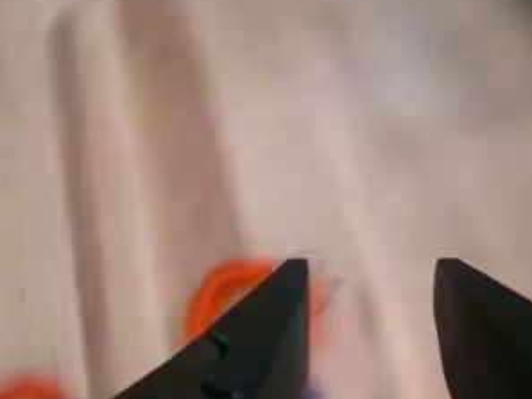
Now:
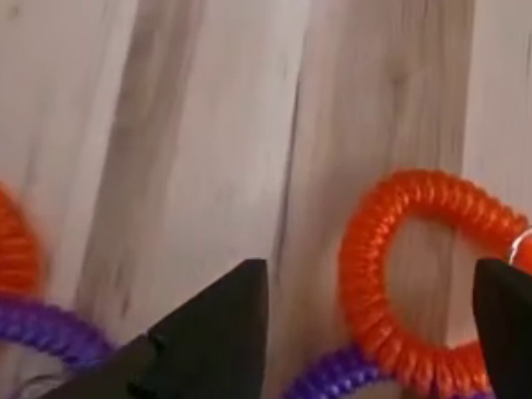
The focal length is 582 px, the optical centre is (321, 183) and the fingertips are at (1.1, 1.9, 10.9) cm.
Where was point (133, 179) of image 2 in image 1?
[98, 339]
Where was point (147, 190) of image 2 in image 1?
[106, 341]
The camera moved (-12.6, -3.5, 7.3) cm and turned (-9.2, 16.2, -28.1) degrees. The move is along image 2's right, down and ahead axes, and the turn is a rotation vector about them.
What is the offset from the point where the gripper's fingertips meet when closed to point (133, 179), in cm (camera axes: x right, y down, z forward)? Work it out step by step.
Match in image 1: (98, 339)
Lens distortion: small
Without the rotation = (98, 339) rotated by (9.2, -16.2, 28.1) degrees = (-144, 78)
Disparity in x = -144 - 133 = -277 px
Pixels from centre = -144 - 321 = -465 px
Depth = (focal length * move right - pixels from centre * move ahead) / disparity = (582 * (-12.6) - (-465) * 7.3) / (-277) = (-7333.2 - (-3394.5)) / (-277) = -3938.7 / (-277) = 14.2 cm
Right of the camera = (x - centre x) * depth / focal length = (133 - 321) * 14.2 / 582 = -4.6 cm
Down from the camera = (y - centre y) * depth / focal length = (179 - 183) * 14.2 / 582 = -0.1 cm
Offset = (right, down, depth) - fingertips = (-4.6, -0.1, 14.2) - (1.1, 1.9, 10.9) = (-5.7, -2.0, 3.3) cm
If I closed now, would that point be between the fingertips? no
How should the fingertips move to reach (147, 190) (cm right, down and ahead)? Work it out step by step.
Match in image 1: (106, 341)
Lens distortion: small
Without the rotation = (106, 341) rotated by (9.2, -16.2, 28.1) degrees = (-134, 85)
Disparity in x = -134 - 147 = -281 px
Pixels from centre = -134 - 321 = -455 px
Depth = (focal length * move right - pixels from centre * move ahead) / disparity = (582 * (-12.6) - (-455) * 7.3) / (-281) = (-7333.2 - (-3321.5)) / (-281) = -4011.7 / (-281) = 14.3 cm
Right of the camera = (x - centre x) * depth / focal length = (147 - 321) * 14.3 / 582 = -4.3 cm
Down from the camera = (y - centre y) * depth / focal length = (190 - 183) * 14.3 / 582 = 0.2 cm
Offset = (right, down, depth) - fingertips = (-4.3, 0.2, 14.3) - (1.1, 1.9, 10.9) = (-5.4, -1.7, 3.4) cm
If I closed now, would that point be between the fingertips? no
